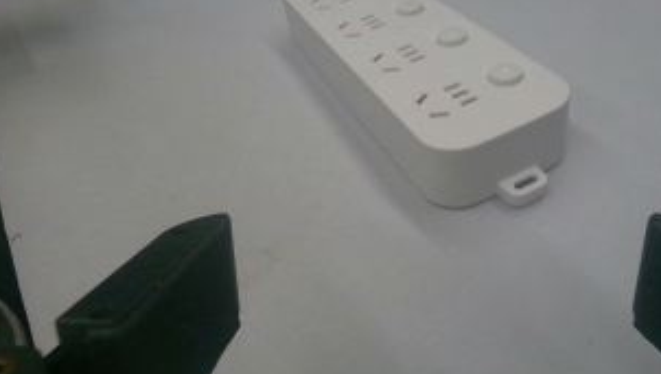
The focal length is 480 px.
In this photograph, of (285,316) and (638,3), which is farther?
(638,3)

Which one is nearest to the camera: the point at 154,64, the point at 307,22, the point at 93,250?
the point at 93,250

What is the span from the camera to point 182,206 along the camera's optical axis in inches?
8.87

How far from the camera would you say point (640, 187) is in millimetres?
177

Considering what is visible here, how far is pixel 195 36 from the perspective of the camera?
1.164 feet

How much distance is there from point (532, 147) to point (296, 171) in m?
0.106

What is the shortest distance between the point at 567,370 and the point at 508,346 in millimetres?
19

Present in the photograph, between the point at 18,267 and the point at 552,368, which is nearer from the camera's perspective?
the point at 552,368

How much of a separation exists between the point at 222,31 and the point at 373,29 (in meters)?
0.148

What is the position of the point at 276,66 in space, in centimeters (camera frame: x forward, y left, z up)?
(30.1, 3.2, 7.4)

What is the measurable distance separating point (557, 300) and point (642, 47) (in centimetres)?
17.3

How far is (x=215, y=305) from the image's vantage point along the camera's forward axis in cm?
8.5

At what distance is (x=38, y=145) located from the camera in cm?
28.7

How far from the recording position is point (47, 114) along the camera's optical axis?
31.0cm

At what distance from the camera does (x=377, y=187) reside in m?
0.208

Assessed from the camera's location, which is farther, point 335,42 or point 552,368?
point 335,42

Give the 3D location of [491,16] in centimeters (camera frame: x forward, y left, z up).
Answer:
(29.5, -10.2, 10.8)

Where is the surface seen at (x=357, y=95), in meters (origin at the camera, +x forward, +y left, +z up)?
(0.228, -0.014, 0.044)

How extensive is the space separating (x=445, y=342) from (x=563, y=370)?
1.45 inches

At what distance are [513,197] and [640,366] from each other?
0.072 meters

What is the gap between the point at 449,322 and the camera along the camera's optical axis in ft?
0.510

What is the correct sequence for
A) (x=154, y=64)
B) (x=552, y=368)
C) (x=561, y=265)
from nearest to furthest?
1. (x=552, y=368)
2. (x=561, y=265)
3. (x=154, y=64)

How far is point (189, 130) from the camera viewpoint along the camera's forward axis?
10.61 inches
